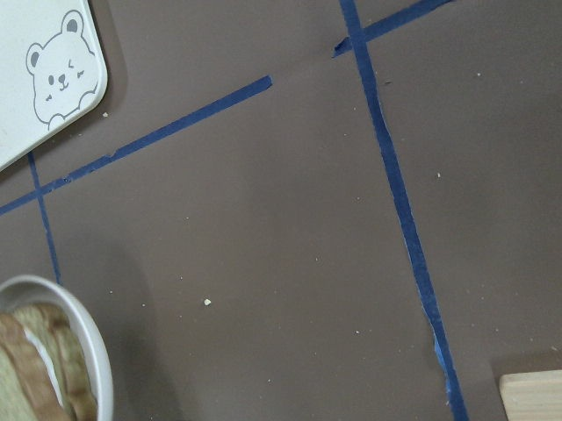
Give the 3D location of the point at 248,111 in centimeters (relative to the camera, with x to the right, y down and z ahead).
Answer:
(-2.7, -8.0, 33.2)

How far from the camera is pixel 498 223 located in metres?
0.25

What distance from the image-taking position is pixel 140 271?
1.322ft

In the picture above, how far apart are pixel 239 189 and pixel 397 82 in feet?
0.49

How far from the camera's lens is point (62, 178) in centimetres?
45.0

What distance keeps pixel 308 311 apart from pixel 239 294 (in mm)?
65

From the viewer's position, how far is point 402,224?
0.28m

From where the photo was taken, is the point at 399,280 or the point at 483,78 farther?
the point at 399,280

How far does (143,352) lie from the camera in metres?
0.41

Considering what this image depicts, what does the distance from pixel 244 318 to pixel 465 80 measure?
248mm

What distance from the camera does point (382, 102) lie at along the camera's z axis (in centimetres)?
28.2

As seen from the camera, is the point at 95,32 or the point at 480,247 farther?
the point at 95,32

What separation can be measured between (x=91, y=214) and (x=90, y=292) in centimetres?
8.6

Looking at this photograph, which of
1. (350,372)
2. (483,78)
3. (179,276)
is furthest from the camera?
(179,276)

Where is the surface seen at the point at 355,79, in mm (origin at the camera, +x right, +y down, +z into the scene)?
(52, -93, 290)

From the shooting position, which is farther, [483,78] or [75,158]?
[75,158]

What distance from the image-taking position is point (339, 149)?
0.981ft

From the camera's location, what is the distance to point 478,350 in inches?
10.41

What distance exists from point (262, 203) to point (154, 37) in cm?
18.8

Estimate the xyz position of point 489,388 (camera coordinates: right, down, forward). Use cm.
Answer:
(13.4, 11.6, 26.2)

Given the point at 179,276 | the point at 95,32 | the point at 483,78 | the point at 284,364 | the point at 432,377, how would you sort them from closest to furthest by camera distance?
the point at 483,78, the point at 432,377, the point at 284,364, the point at 179,276, the point at 95,32

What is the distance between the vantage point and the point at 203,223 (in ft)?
1.19

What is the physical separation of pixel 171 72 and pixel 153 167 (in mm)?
90
